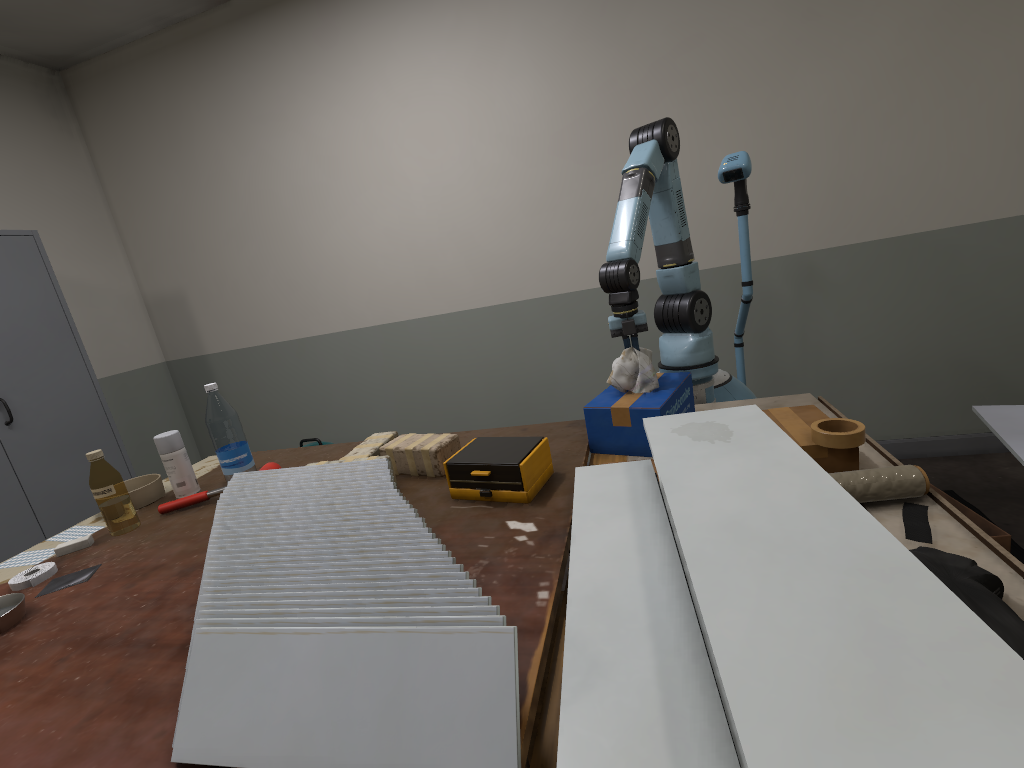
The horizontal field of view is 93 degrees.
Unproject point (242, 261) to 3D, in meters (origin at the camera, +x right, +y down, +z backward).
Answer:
(-1.607, -0.731, -2.904)

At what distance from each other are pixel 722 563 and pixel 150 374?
12.035 ft

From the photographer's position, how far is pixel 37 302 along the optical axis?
221.8cm

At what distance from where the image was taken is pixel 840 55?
1989 millimetres

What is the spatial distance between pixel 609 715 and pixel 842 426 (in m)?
0.754

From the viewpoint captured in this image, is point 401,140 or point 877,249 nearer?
point 877,249

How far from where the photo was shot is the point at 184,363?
3219 mm

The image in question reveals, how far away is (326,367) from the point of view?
2.972 meters

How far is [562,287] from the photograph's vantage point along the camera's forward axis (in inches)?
98.75

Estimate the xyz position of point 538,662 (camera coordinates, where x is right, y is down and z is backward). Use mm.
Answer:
(34, 352, -616)

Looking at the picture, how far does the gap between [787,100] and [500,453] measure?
6.784 feet

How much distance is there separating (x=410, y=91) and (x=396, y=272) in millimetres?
890

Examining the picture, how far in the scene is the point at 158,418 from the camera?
315.9 centimetres

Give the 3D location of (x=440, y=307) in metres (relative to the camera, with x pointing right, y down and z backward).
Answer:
(-0.396, -0.423, -2.693)

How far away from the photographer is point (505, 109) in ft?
7.669

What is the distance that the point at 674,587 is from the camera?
0.646 meters

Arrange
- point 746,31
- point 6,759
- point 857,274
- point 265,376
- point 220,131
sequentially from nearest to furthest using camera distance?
point 6,759 < point 746,31 < point 857,274 < point 220,131 < point 265,376

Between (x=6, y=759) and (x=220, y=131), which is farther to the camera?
(x=220, y=131)

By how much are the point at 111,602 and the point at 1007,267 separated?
3.213m

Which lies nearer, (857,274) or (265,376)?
(857,274)

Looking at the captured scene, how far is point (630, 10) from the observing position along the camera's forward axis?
2.112 m

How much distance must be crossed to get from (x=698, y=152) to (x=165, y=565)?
243.5 centimetres

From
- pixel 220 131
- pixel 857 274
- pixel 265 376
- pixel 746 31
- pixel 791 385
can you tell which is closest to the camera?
pixel 746 31
